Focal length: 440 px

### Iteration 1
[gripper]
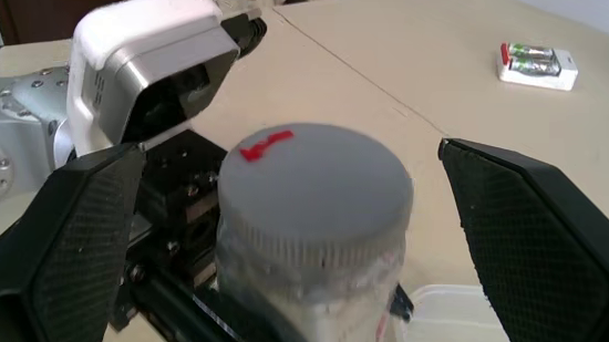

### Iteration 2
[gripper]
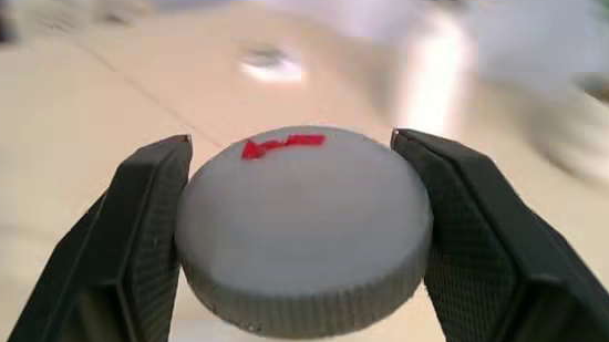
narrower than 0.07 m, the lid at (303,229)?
yep

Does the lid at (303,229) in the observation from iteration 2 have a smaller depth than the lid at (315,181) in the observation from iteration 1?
yep

